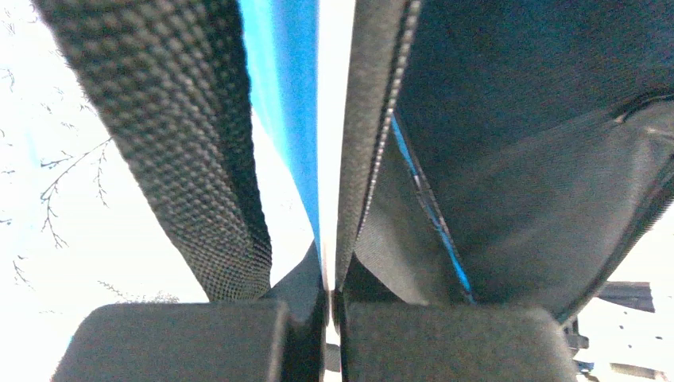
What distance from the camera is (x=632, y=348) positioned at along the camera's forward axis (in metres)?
0.358

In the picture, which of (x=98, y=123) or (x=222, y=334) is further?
(x=98, y=123)

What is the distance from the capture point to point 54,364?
0.567 feet

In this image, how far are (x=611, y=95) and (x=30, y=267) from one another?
0.286 metres

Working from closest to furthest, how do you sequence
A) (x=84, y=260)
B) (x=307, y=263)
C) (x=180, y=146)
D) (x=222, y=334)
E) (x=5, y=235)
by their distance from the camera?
(x=222, y=334) → (x=180, y=146) → (x=307, y=263) → (x=5, y=235) → (x=84, y=260)

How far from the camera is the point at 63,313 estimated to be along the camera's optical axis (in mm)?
178

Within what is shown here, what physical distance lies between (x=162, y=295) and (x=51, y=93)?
0.434 feet

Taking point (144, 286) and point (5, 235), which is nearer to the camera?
point (5, 235)

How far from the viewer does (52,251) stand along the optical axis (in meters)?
0.179

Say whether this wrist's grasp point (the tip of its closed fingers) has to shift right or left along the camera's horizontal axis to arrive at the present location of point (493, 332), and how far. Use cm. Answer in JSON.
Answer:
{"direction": "right", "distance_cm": 1.7}

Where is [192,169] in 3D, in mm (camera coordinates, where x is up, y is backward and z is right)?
(5, -69, -30)

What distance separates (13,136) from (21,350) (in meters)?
0.107

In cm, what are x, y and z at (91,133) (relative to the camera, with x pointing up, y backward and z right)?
(3.6, -20.0, -14.6)

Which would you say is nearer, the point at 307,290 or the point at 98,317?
the point at 98,317

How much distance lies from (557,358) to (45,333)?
0.227 metres

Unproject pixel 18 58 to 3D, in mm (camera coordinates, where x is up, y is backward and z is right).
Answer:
(72, -180, -170)

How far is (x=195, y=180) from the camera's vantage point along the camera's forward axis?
71mm

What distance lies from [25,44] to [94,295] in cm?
14.1

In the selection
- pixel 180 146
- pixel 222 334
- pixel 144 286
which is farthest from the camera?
pixel 144 286

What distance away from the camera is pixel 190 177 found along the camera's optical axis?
7.0cm

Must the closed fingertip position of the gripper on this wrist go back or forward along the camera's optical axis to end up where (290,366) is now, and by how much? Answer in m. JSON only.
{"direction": "back", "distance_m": 0.102}

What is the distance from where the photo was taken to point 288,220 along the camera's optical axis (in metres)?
0.286

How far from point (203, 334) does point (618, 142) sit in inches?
7.22

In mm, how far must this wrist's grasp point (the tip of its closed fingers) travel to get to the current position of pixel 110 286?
142

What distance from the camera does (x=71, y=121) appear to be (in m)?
0.193

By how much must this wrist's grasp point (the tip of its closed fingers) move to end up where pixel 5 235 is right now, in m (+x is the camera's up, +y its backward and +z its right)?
(-0.001, -0.017, -0.162)

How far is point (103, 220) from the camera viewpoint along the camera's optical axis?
198 mm
